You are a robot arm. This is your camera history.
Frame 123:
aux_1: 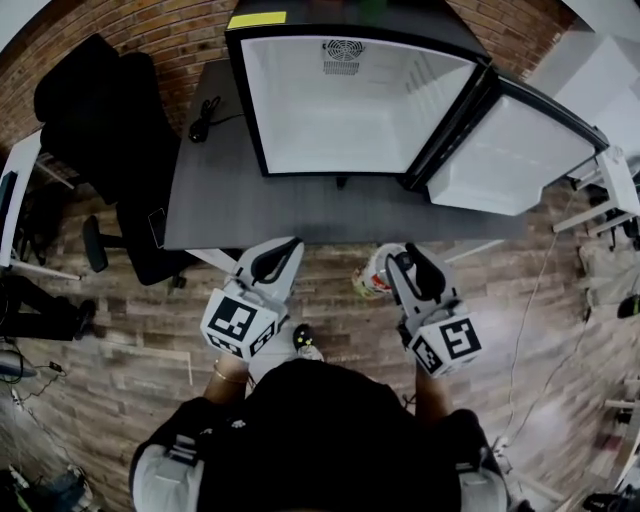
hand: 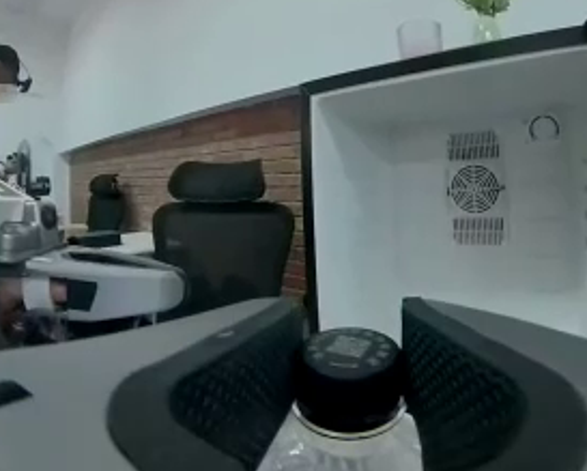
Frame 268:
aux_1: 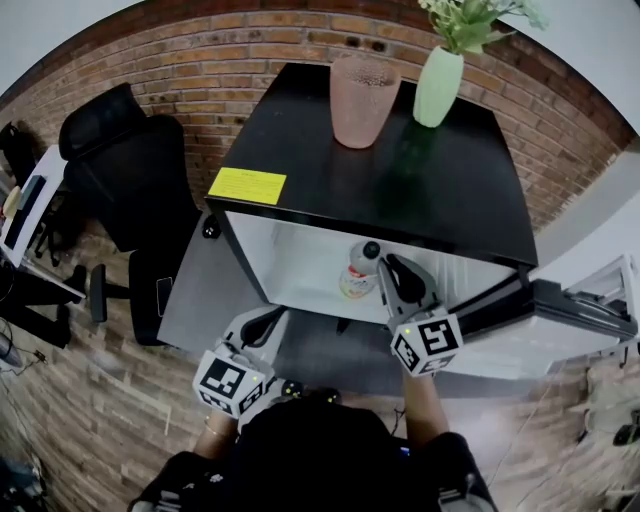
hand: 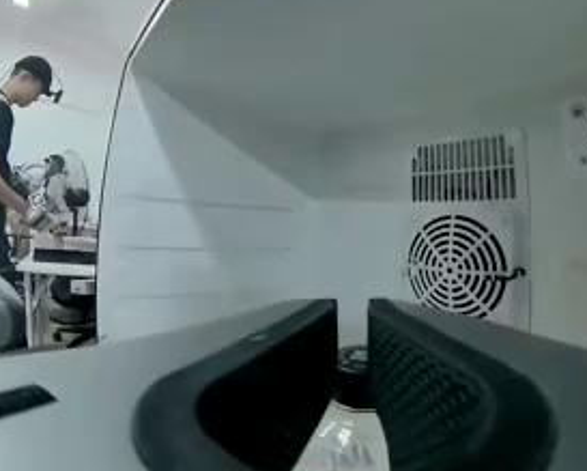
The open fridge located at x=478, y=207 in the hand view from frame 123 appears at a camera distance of 50 centimetres.
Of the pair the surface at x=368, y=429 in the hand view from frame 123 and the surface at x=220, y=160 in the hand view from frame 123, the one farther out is the surface at x=220, y=160 in the hand view from frame 123.
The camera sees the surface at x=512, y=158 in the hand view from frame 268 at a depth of 19 centimetres.
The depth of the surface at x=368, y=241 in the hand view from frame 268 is 31 centimetres.
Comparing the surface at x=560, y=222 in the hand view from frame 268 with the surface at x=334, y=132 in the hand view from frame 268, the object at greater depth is the surface at x=334, y=132 in the hand view from frame 268.
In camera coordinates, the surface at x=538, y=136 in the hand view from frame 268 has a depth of 18 centimetres.
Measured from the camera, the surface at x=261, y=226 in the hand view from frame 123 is 112 centimetres away.
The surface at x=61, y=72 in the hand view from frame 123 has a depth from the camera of 348 centimetres.
